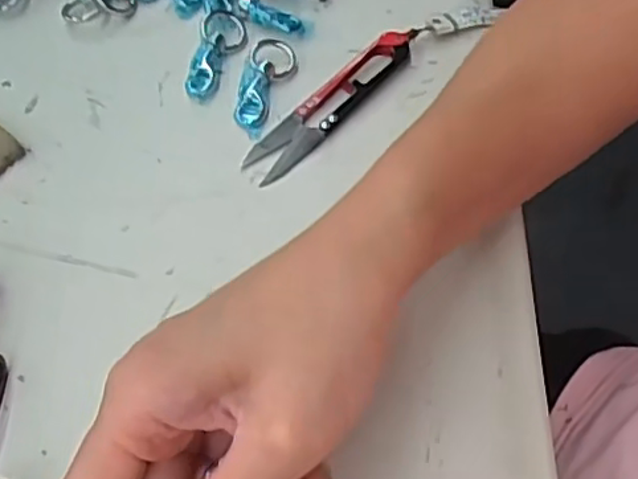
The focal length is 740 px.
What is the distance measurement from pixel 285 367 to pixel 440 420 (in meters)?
0.09

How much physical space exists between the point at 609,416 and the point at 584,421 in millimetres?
19

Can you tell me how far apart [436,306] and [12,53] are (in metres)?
0.26

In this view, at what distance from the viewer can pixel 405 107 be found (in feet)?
1.18

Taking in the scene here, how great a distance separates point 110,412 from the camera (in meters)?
0.21

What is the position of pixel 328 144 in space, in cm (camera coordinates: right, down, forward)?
(0.5, -4.4, 34.4)

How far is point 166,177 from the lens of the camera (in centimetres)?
34.3

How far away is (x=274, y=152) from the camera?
345 millimetres

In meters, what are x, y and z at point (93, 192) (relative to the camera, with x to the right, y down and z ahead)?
(-0.102, -0.021, 0.341)

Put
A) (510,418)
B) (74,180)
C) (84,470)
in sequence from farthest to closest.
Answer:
(74,180)
(510,418)
(84,470)

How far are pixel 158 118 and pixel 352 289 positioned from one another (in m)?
0.19

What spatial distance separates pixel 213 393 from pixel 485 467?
0.11m

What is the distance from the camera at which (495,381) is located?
277 mm

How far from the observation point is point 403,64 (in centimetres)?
36.8

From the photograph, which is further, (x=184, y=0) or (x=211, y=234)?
(x=184, y=0)

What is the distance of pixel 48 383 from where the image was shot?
0.29m

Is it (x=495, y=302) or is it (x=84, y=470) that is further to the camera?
(x=495, y=302)

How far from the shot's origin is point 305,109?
356 millimetres

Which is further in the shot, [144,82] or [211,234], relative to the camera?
[144,82]

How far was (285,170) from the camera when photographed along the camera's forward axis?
1.117 feet

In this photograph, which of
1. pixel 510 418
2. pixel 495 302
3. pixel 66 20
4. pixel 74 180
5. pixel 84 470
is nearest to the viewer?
pixel 84 470

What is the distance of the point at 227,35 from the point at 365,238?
7.81 inches

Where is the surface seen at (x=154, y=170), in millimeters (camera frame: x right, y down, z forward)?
(-76, -32, 347)
